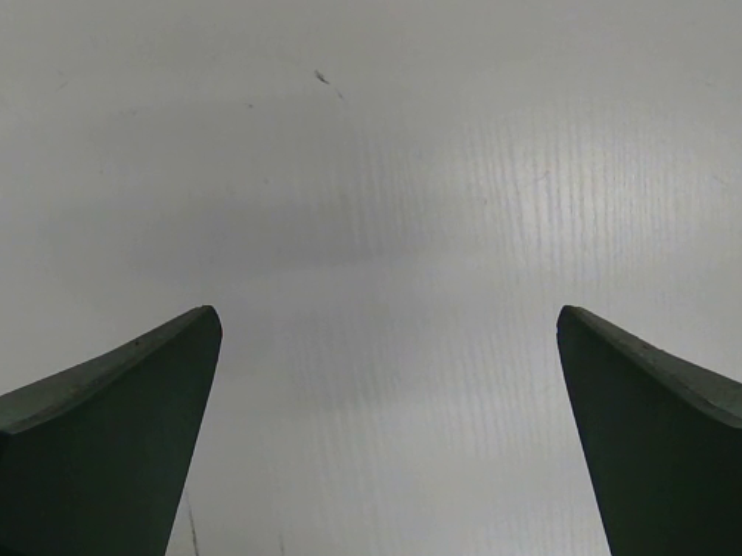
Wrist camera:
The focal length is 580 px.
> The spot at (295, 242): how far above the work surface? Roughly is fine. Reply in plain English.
Its height is 0 cm.
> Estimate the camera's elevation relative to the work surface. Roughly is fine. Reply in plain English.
It's 25 cm up.
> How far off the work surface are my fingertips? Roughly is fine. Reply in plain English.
The drop is 11 cm.
